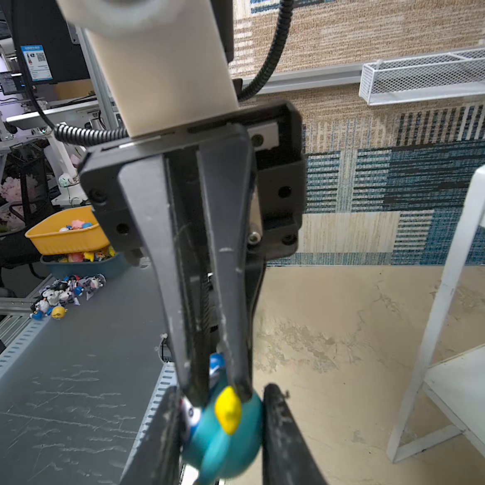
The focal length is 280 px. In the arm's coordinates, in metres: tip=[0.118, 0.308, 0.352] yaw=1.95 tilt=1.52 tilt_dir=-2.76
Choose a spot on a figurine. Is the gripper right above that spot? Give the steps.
Figurine: pixel (221, 438)
Spot straight below the gripper: (218, 405)
Gap right in the image: about 0.002 m
Gap up in the image: about -0.014 m
Image right, in the arm's axes = (cos(yaw), sin(yaw)) = (cos(1.95), sin(1.95)) = (-0.370, 0.929)
Image up, in the arm's axes = (-sin(yaw), cos(yaw)) = (-0.929, -0.370)
Move = gap right * image right + gap up * image up = 0.002 * (-0.370, 0.929) + (-0.014) * (-0.929, -0.370) = (0.012, 0.007) m
Target = tip + move = (0.118, 0.308) + (0.012, 0.007) = (0.130, 0.315) m
Length of the move = sqrt(0.012^2 + 0.007^2) = 0.014 m
Lined up (within 0.02 m)? 0.014 < 0.02, so yes
